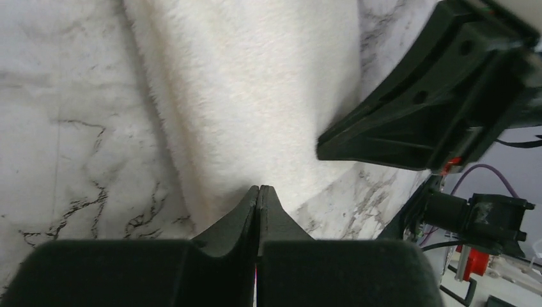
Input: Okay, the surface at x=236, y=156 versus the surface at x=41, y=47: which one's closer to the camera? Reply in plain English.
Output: The surface at x=41, y=47 is closest.
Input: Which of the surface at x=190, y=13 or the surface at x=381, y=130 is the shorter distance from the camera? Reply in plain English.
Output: Pretty sure it's the surface at x=190, y=13.
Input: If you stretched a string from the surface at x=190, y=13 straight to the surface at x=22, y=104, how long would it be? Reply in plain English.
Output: I'd say 6.9 cm.
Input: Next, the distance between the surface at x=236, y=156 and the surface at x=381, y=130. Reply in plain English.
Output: Straight line: 10.6 cm.
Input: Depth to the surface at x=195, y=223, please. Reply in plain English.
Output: 15.5 cm, roughly.
